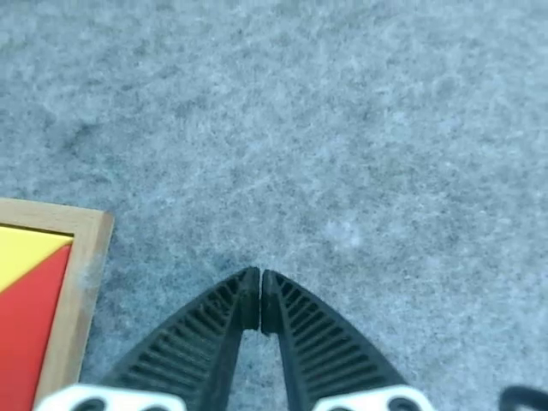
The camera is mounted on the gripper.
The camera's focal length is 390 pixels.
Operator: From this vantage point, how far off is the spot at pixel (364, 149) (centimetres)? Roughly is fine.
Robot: around 14 centimetres
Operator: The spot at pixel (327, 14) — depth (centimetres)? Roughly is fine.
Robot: around 16 centimetres
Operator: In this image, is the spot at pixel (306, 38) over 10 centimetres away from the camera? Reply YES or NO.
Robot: YES
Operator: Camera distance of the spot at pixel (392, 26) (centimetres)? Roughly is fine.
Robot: around 15 centimetres
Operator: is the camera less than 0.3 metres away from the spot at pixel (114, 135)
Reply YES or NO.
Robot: YES
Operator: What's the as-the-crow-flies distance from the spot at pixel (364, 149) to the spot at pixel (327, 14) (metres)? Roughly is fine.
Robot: around 0.06 metres
